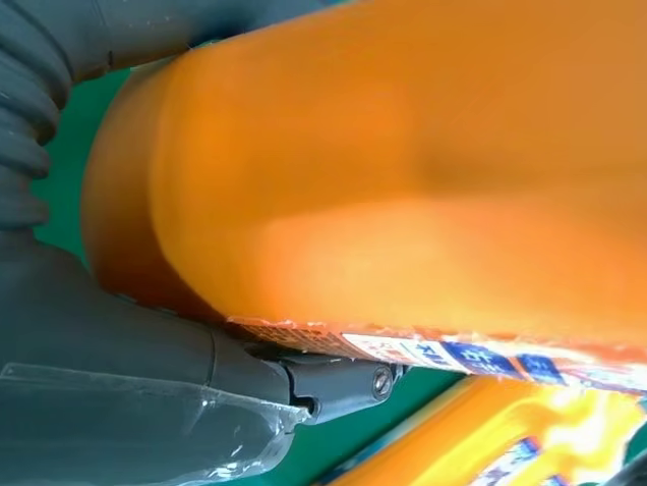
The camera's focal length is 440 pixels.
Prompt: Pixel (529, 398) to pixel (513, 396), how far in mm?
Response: My estimate is 10 mm.

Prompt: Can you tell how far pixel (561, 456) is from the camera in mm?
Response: Maybe 339 mm.

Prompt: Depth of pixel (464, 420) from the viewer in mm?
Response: 272 mm, roughly.

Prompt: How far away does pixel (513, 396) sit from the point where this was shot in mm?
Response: Looks like 270 mm.

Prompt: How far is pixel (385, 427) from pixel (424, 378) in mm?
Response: Looks like 48 mm.

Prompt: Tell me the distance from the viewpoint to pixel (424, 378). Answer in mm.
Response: The camera is 304 mm from pixel (424, 378).

